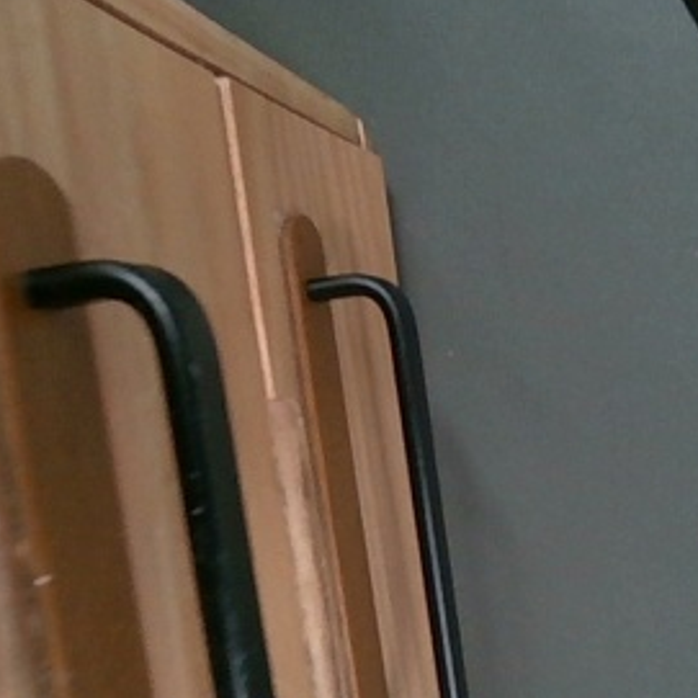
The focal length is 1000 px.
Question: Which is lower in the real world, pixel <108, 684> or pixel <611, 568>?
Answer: pixel <611, 568>

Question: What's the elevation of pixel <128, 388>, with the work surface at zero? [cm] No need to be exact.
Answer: 25 cm

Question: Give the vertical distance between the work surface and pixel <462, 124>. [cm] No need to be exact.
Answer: 0 cm

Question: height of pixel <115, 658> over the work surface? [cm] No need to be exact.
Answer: 27 cm

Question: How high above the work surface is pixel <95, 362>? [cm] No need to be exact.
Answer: 26 cm

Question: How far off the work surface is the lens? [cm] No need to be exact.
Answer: 43 cm

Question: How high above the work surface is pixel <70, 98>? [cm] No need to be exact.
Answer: 25 cm

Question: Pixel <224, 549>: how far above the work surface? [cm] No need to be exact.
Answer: 28 cm

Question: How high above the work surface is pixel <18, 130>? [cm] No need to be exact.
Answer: 27 cm

